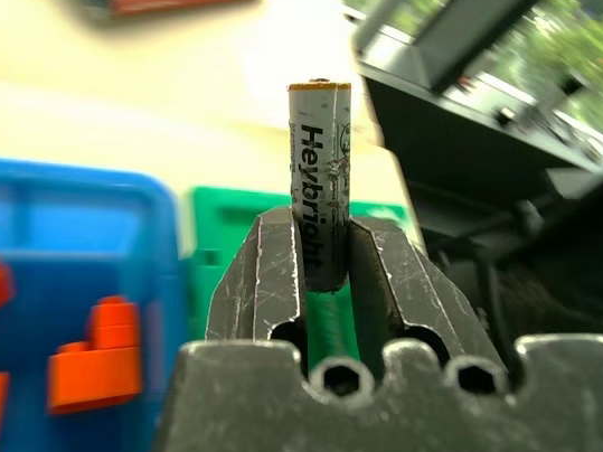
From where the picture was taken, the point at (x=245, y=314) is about 63 mm away.
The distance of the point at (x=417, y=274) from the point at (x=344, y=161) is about 30 mm.
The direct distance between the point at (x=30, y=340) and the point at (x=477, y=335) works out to 190 mm.
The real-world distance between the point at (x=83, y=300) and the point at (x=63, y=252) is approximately 24 mm.
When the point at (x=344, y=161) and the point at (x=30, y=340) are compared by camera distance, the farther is the point at (x=30, y=340).
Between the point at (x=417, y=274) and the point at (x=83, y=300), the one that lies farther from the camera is the point at (x=83, y=300).
